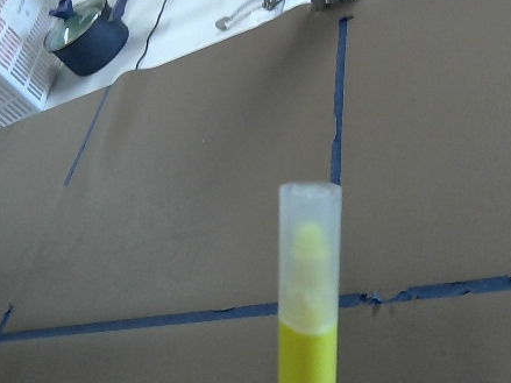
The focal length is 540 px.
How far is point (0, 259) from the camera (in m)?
0.692
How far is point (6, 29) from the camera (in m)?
1.124
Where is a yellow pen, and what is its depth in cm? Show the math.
Position in the image: (309, 205)
Edges: (278, 301), (338, 301)
Size in pixels = 338 - 278 = 60 px
Real size ≈ 1.5 cm
Distance from the camera = focal length * real size / size in pixels = 540 * 1.5 / 60 = 13.5 cm
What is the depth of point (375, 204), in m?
0.437
